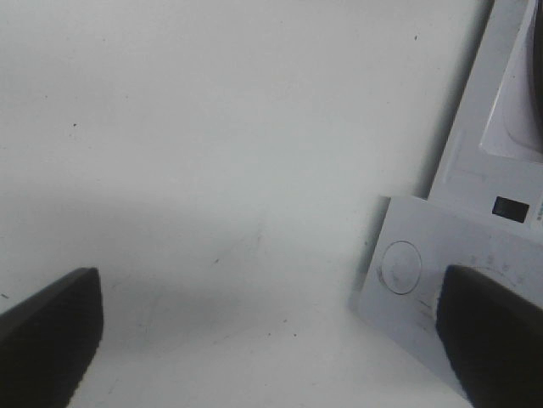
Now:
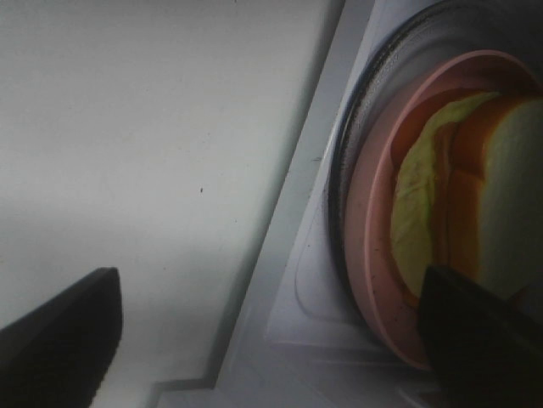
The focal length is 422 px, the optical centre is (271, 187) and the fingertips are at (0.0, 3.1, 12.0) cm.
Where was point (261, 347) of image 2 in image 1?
[477, 154]
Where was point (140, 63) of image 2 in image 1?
out of view
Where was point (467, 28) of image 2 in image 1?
out of view
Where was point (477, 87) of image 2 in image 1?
out of view
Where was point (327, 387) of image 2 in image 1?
out of view
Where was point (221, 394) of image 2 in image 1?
[439, 200]
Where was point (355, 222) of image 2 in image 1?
out of view
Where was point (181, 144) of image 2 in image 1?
out of view
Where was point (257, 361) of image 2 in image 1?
[476, 166]
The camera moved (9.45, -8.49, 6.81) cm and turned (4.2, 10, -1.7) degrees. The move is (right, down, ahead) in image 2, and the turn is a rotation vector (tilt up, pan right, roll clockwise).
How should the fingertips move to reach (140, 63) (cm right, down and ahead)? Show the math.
In image 1: out of view, so can't triangulate
Depth ~ 23.2 cm
Right of the camera = (x - centre x) * depth / focal length = (140 - 271) * 23.2 / 422 = -7.2 cm
Down from the camera = (y - centre y) * depth / focal length = (63 - 187) * 23.2 / 422 = -6.8 cm
Offset = (right, down, depth) - fingertips = (-7.2, -6.8, 23.2) - (0.0, 3.1, 12.0) = (-7.2, -9.9, 11.2) cm
Between the fingers? no
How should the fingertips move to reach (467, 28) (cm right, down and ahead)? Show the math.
In image 1: out of view, so can't triangulate
Depth ~ 30.2 cm
Right of the camera ~ 13.8 cm
Down from the camera ~ -11.2 cm
Offset = (right, down, depth) - fingertips = (13.8, -11.2, 30.2) - (0.0, 3.1, 12.0) = (13.8, -14.3, 18.2) cm
Between the fingers? no
